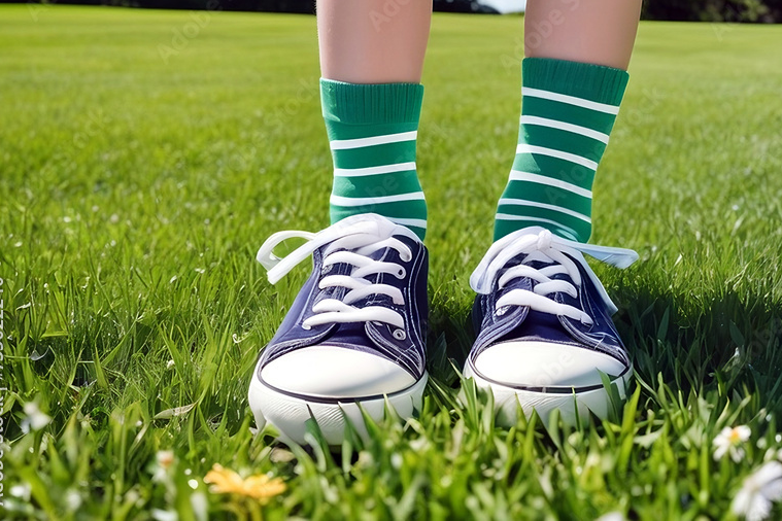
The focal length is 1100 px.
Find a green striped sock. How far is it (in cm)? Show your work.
Location: (561, 145)
Edges: (540, 223), (581, 63)
Span in pixels = sqrt((581 - 540)^2 + (223 - 63)^2) = 165 px
Real span ≈ 8.2 cm
Distance = focal length * real span / span in pixels = 1100 * 8.2 / 165 = 54.7 cm
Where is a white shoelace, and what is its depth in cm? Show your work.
Location: (543, 276)
Edges: (471, 276), (638, 257)
Span in pixels = sqrt((638 - 471)^2 + (276 - 257)^2) = 168 px
Real span ≈ 7.8 cm
Distance = focal length * real span / span in pixels = 1100 * 7.8 / 168 = 51.1 cm
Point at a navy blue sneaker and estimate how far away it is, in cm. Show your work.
Location: (345, 332)
Edges: (302, 441), (384, 218)
Span in pixels = sqrt((384 - 302)^2 + (441 - 218)^2) = 238 px
Real span ≈ 10.3 cm
Distance = focal length * real span / span in pixels = 1100 * 10.3 / 238 = 47.6 cm
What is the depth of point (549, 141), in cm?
54.4
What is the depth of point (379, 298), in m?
0.498
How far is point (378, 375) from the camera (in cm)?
45.3
